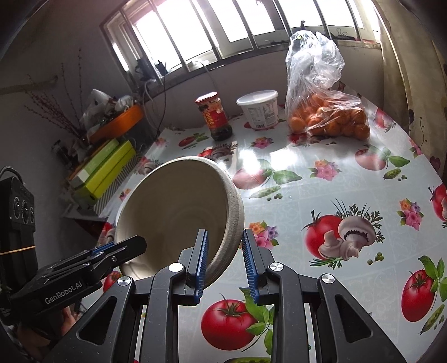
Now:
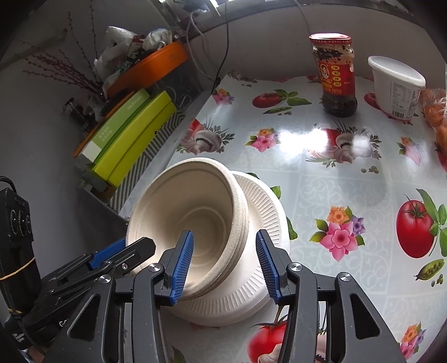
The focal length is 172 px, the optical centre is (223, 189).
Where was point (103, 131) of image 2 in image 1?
[91, 164]
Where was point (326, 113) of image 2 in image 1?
[214, 141]
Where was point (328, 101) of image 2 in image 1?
[212, 133]
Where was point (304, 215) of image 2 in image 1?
hidden
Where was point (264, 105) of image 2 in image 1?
[184, 144]
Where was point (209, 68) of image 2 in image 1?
[157, 123]
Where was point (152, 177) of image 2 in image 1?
[120, 193]
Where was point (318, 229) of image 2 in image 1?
hidden
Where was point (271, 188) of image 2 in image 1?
hidden
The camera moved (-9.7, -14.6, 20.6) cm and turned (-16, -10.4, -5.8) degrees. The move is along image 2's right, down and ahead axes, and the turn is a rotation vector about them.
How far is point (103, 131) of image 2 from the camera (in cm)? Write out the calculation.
Same point in image 1: (91, 164)
Lens distortion: too large to triangulate
Depth ≈ 31.5 cm
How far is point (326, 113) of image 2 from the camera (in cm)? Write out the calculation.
Same point in image 1: (214, 141)
Lens distortion: too large to triangulate
Depth ≈ 23.5 cm
